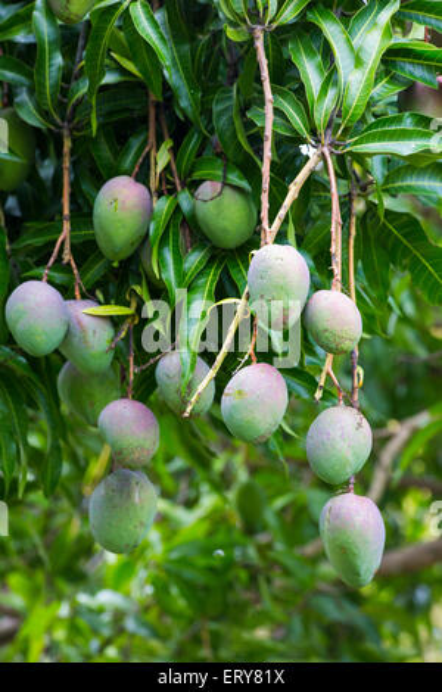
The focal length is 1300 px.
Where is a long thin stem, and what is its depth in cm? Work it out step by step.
Pixel: (246, 290)
Endpoints: (187, 417), (317, 152)
Apparent size = sqrt((317 - 187)^2 + (417 - 152)^2) = 295 px
True size ≈ 30.9 cm
Distance = focal length * true size / apparent size = 1300 * 30.9 / 295 = 136.2 cm
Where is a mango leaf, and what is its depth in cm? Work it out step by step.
Pixel: (171, 256)
Endpoints: (171, 304), (179, 209)
Apparent size = sqrt((179 - 171)^2 + (304 - 209)^2) = 95 px
True size ≈ 11.6 cm
Distance = focal length * true size / apparent size = 1300 * 11.6 / 95 = 158.7 cm
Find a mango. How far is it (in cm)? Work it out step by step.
Pixel: (352, 538)
Endpoints: (345, 493), (360, 586)
Apparent size = sqrt((360 - 345)^2 + (586 - 493)^2) = 94 px
True size ≈ 10.0 cm
Distance = focal length * true size / apparent size = 1300 * 10.0 / 94 = 138.3 cm
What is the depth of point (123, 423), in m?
1.524
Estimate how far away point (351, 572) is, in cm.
138.9
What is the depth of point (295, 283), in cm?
131.6
